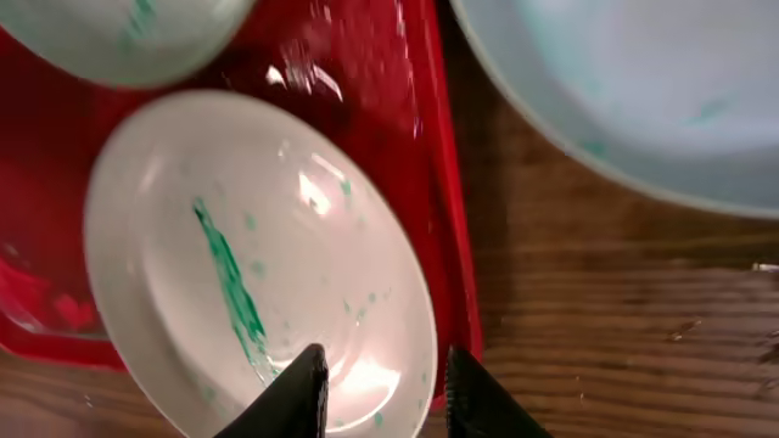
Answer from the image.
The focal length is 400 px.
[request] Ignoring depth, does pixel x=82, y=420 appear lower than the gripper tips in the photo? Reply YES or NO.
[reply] YES.
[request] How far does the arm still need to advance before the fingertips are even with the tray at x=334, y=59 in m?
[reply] 0.095
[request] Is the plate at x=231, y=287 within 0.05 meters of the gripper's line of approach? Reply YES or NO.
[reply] NO.
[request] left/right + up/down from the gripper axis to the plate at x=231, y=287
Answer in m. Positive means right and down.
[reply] -0.082, 0.049
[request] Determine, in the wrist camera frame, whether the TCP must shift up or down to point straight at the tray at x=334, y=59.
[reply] up
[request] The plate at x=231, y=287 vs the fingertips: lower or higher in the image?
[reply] Higher.
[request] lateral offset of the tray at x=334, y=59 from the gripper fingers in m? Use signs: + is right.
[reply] -0.021
